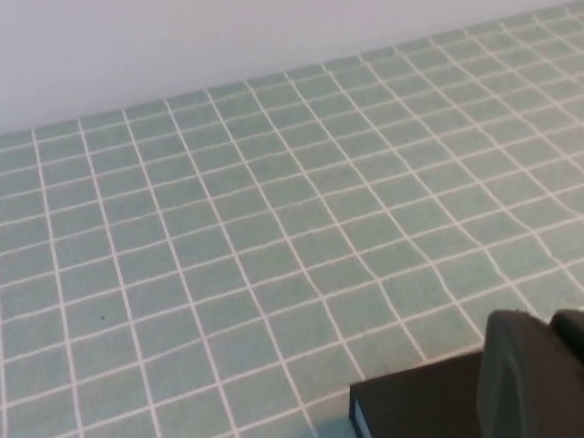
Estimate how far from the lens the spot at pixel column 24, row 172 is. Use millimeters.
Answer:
674 mm.
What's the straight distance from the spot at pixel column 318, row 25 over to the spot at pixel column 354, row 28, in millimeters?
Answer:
50 mm.
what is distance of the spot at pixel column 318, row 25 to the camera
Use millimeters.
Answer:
776 mm.
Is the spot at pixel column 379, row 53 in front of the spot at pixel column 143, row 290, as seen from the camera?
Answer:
No.
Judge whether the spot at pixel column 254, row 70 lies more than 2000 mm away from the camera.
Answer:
No.
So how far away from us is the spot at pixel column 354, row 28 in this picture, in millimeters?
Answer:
799 mm.
